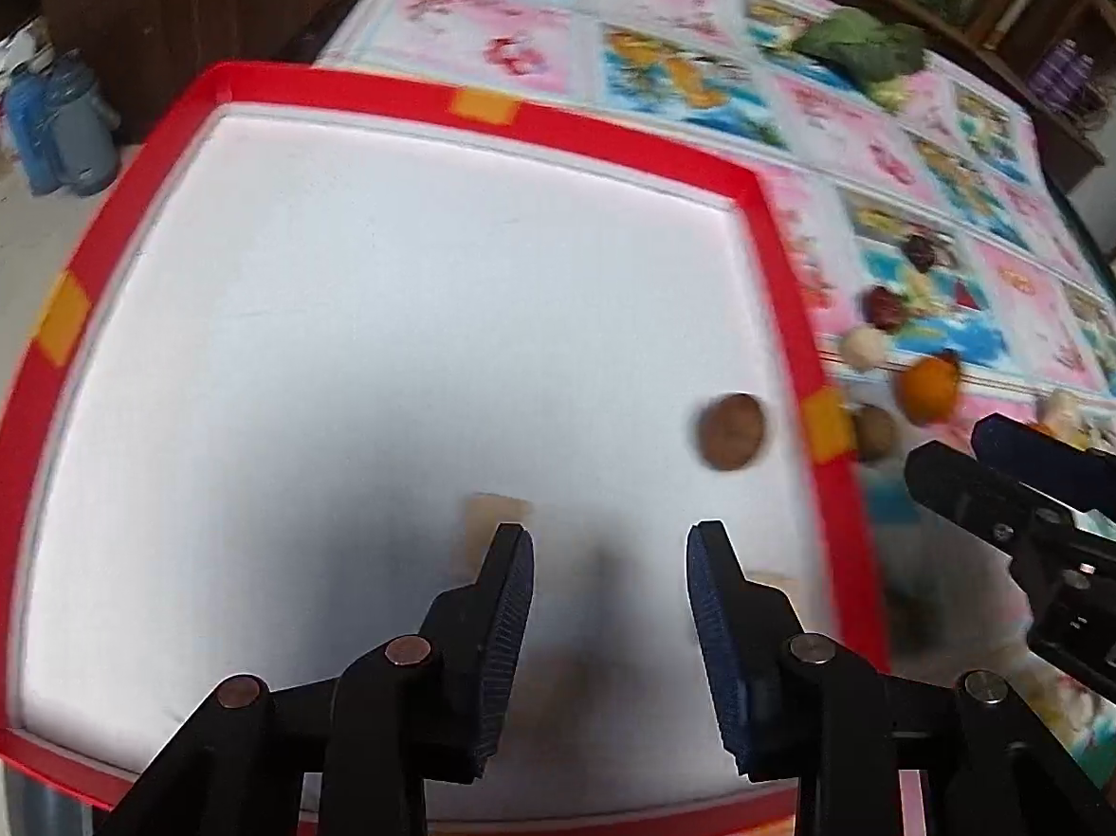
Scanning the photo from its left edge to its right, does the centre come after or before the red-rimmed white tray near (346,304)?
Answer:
after
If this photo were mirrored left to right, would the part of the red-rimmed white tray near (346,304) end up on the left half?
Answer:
no
